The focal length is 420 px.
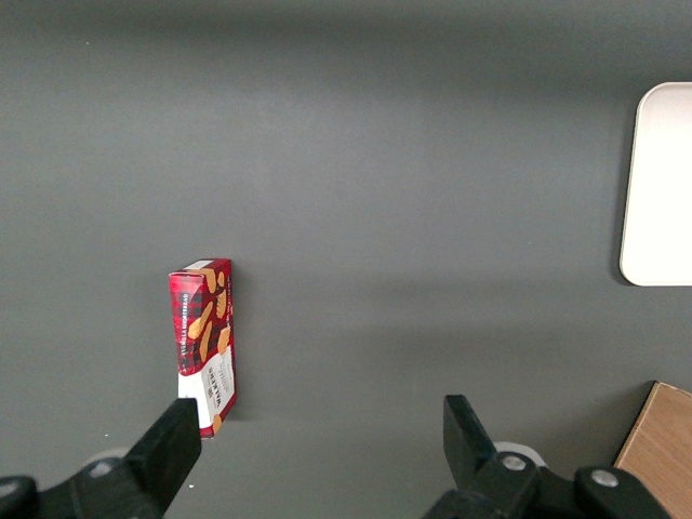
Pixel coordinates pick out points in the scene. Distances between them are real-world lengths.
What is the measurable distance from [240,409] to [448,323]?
0.307m

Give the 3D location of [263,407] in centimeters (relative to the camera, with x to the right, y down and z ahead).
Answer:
(-11.8, 19.5, 57.5)

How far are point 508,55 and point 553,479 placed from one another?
1.739ft

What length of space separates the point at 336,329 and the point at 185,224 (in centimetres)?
23.8

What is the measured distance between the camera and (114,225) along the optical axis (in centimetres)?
53.2

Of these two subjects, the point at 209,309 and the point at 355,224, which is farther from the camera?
the point at 355,224

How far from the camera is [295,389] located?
22.49 inches

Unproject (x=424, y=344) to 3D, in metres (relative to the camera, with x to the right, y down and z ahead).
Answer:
(0.101, 0.106, 0.563)

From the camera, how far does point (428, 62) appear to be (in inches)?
19.96

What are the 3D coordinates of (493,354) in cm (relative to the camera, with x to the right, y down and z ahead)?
(19.6, 12.0, 56.7)

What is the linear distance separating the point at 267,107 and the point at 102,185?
23.1 cm

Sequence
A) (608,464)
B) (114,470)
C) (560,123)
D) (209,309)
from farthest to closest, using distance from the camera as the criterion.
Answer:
(608,464)
(560,123)
(209,309)
(114,470)

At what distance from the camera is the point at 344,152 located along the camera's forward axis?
1.715 ft

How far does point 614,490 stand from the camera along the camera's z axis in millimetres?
88

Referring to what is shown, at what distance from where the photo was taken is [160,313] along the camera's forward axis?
548 millimetres

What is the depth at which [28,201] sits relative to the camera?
0.525 metres

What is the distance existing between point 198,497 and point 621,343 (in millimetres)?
628

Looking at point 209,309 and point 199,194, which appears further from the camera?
point 199,194

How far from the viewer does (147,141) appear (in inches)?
20.38

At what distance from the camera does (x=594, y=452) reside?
60.1 centimetres

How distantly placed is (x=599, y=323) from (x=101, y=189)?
67.4cm

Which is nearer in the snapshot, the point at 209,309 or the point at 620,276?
the point at 209,309

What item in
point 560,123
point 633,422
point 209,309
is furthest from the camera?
point 633,422
